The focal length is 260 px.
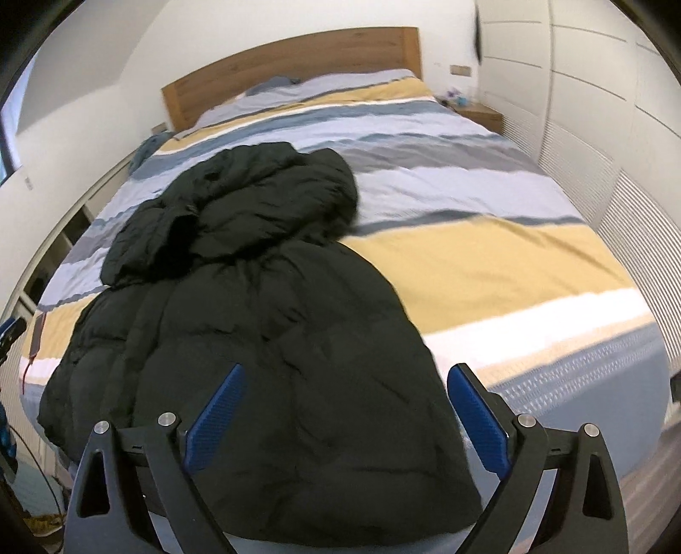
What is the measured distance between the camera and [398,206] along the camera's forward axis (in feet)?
1.356

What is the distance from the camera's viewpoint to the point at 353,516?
0.123 metres

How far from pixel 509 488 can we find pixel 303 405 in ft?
0.579

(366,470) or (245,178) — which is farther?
(245,178)

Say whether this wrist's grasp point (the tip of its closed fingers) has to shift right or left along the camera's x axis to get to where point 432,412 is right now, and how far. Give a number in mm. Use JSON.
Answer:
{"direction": "right", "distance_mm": 57}

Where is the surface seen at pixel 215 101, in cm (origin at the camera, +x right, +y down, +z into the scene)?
(-95.1, -137.5, 135.4)

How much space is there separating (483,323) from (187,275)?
0.359m

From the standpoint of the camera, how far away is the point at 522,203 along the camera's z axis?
1.316 ft

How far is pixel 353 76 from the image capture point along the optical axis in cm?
118.8

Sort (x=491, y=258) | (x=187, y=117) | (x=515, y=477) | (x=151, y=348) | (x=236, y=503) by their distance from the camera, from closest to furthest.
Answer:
(x=515, y=477), (x=236, y=503), (x=151, y=348), (x=491, y=258), (x=187, y=117)

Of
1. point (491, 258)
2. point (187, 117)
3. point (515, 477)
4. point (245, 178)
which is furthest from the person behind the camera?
point (187, 117)

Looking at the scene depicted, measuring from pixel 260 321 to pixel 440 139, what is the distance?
2.228ft

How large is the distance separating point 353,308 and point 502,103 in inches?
75.65

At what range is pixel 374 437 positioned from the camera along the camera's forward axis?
0.517ft

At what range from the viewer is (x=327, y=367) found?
200 mm

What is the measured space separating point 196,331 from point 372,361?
0.172 meters

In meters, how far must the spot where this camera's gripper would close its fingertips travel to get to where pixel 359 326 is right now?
0.092

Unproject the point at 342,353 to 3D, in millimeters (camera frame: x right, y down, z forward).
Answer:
(-3, 49, 206)

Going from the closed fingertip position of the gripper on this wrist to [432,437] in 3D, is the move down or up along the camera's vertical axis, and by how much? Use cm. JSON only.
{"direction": "down", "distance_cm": 6.0}

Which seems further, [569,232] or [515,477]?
[569,232]

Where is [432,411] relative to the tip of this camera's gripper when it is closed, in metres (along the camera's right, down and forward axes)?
(0.057, 0.046, 0.029)

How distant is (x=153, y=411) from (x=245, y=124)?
56.04 inches

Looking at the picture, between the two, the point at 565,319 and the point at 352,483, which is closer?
the point at 352,483

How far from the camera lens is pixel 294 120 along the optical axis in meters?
0.959

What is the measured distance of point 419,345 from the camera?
194 mm

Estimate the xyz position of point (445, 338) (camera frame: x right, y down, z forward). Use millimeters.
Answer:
(104, 50, 259)

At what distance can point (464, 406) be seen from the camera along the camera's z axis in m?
0.090
